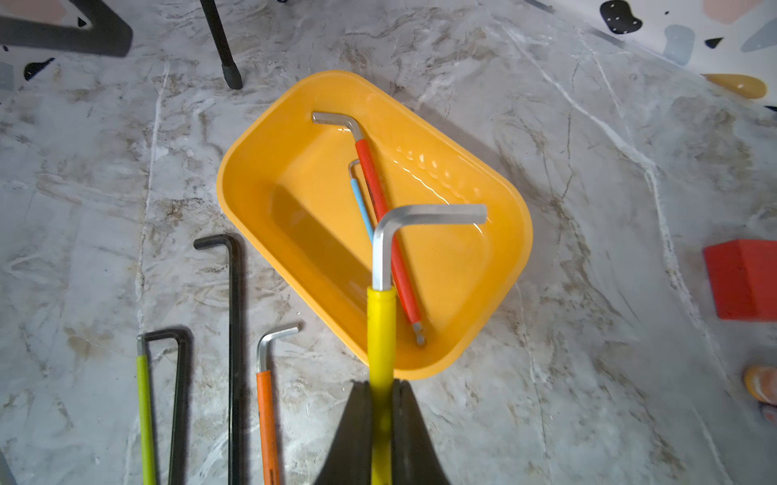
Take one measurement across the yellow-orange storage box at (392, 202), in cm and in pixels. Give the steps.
Physical span: about 17.0 cm
Endpoints: (300, 295), (454, 141)
Span in the image = sqrt((454 - 300)^2 + (295 - 141)^2) = 218 px
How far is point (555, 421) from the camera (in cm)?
21.8
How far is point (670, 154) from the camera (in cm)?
26.8
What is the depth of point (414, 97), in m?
0.315
